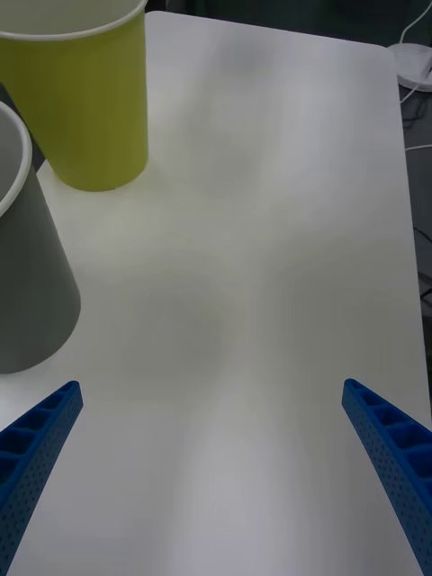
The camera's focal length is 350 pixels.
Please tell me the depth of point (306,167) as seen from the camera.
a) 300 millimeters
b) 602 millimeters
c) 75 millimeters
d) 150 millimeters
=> b) 602 millimeters
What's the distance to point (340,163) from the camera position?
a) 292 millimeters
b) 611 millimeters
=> b) 611 millimeters
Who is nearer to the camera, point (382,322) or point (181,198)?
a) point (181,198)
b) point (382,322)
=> b) point (382,322)
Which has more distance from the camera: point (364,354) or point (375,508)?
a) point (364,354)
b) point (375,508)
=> a) point (364,354)
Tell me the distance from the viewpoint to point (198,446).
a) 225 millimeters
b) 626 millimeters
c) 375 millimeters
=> c) 375 millimeters
